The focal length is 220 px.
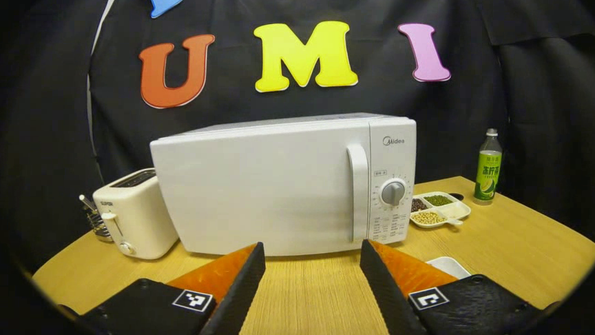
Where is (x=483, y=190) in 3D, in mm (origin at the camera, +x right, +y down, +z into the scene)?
(468, 79, 412)

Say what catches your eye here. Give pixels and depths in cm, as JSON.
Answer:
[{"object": "white rectangular tray", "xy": [451, 265], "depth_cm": 24.7}, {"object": "green bottle", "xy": [487, 168], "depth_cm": 38.9}, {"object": "white microwave", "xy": [282, 182], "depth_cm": 31.7}, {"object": "wooden table", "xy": [317, 313], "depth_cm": 23.8}, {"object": "white toaster", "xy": [134, 213], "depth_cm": 30.7}]

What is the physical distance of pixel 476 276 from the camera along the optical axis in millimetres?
63

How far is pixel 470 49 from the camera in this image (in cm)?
60.8

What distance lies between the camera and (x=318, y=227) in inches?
13.54

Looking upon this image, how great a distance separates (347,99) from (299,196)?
0.516 metres

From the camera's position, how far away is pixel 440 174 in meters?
0.762

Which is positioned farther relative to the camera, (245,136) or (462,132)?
(462,132)

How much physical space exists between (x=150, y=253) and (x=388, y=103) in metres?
0.838

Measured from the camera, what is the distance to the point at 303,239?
1.158ft

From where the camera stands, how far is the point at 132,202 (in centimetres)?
30.5

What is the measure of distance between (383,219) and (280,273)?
0.201 m

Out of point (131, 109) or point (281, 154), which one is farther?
point (131, 109)

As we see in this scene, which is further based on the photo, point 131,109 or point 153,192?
point 131,109

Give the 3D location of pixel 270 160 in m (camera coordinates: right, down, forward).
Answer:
(-0.037, -0.011, 0.307)

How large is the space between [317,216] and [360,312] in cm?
18.2

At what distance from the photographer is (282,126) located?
29.9 centimetres

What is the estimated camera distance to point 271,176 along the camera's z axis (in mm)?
314
